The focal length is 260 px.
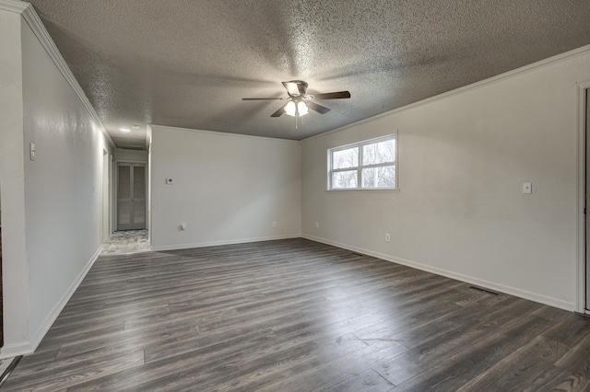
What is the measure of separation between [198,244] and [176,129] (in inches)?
92.8

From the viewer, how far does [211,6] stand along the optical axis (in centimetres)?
185

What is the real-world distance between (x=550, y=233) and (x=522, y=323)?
0.99 m

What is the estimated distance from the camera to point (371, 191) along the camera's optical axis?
4.60 metres

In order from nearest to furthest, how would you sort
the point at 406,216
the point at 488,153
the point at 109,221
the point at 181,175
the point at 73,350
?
the point at 73,350, the point at 488,153, the point at 406,216, the point at 181,175, the point at 109,221

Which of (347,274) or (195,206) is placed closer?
(347,274)

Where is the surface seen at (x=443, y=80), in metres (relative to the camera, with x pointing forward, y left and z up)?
(3.06, -1.75, 1.36)

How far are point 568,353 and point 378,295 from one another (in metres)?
1.41

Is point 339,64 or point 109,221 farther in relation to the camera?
point 109,221

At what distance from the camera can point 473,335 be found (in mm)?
2029

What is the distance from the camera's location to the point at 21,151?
5.73ft

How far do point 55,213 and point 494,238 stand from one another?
14.9 feet

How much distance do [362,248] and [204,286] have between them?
287 centimetres

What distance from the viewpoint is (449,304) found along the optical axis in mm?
2586

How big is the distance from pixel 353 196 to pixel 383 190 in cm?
73

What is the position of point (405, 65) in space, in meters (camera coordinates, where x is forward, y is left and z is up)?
(2.71, -1.15, 1.36)

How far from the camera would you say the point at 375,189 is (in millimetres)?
4512

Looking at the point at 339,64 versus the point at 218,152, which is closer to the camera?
the point at 339,64

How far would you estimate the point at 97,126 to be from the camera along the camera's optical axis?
4.62 m

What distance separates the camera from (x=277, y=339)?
6.51 feet

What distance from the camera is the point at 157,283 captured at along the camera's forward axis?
319 centimetres

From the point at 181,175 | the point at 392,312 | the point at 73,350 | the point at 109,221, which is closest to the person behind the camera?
the point at 73,350

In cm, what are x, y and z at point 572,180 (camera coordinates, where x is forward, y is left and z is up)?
(243, -260, 14)
